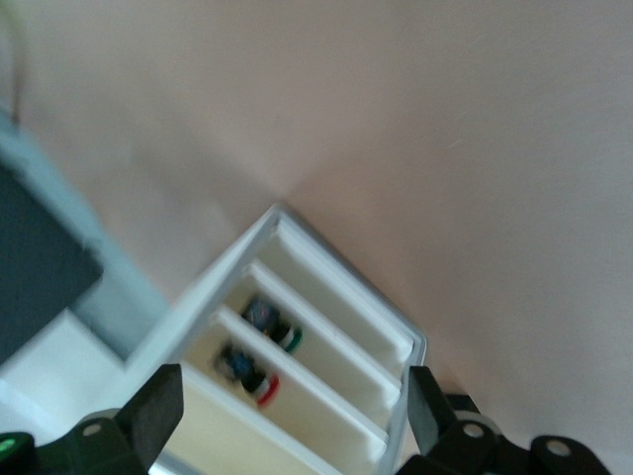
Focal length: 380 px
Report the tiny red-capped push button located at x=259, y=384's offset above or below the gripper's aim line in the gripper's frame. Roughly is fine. 0.12 metres down
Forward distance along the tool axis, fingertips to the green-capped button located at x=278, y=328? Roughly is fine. Around 0.30 metres
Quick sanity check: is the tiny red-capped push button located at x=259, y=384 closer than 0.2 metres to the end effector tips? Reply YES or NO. NO
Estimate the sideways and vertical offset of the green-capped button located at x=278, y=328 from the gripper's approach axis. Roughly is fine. 0.04 metres to the left; 0.07 metres down
